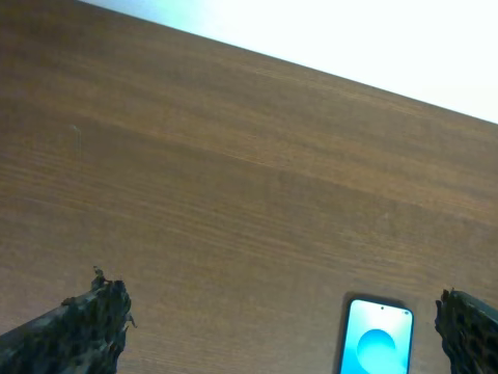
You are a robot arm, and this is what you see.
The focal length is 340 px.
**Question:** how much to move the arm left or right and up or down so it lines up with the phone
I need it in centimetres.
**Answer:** 9.4 centimetres right, 24.1 centimetres down

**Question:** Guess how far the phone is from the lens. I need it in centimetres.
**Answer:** Around 36.5 centimetres

